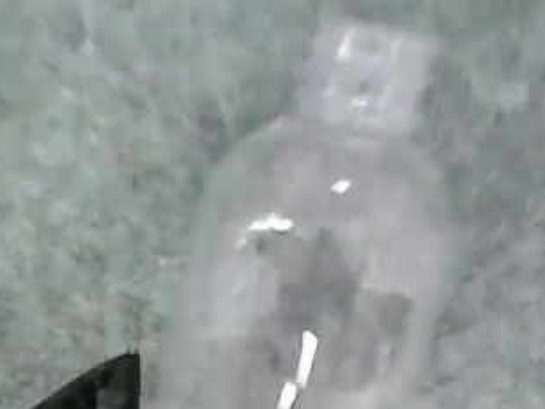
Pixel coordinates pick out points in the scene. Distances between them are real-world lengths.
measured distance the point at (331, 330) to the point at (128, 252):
0.041 metres.
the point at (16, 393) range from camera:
0.152 metres.
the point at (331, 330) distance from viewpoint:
0.146 metres.
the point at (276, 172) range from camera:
0.145 metres.
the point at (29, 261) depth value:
0.147 metres.
